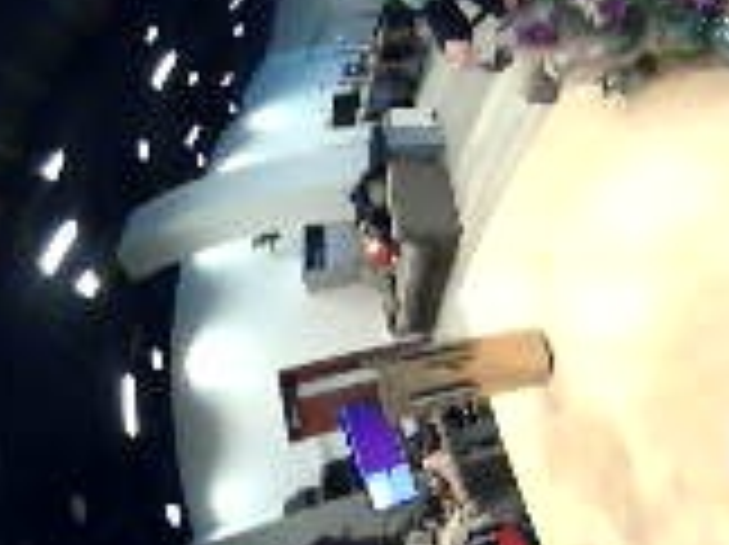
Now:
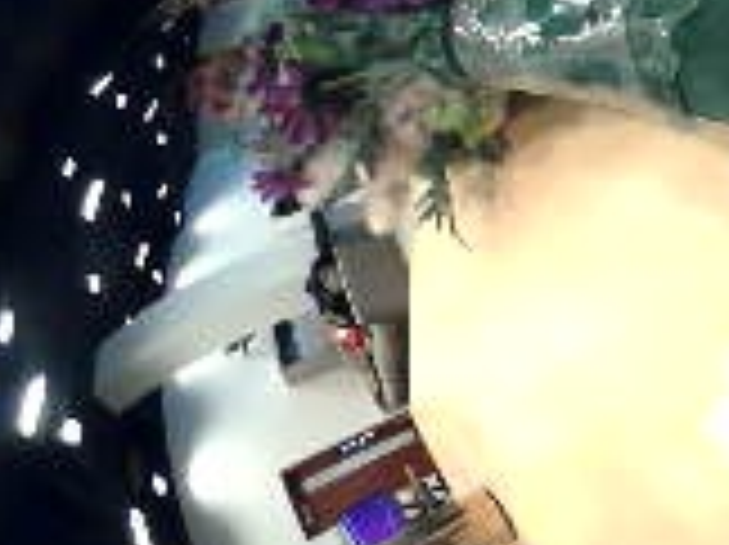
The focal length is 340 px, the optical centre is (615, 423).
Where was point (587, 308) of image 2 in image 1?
[698, 154]
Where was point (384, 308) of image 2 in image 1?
[418, 231]
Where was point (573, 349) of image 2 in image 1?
[681, 178]
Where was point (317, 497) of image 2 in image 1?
[309, 403]
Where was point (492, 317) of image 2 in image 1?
[615, 168]
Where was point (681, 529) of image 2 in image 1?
out of view
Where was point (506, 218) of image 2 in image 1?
[651, 108]
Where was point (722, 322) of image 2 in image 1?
out of view
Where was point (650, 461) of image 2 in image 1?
[718, 240]
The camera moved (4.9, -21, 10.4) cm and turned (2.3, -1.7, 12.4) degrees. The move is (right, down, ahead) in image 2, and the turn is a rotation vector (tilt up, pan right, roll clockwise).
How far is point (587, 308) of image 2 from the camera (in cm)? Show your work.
Same point in image 1: (698, 154)
Lens distortion: too large to triangulate
Estimated depth ≈ 19.1 cm
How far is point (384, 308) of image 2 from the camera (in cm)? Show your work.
Same point in image 1: (418, 231)
Lens distortion: too large to triangulate
Estimated depth ≈ 233.5 cm
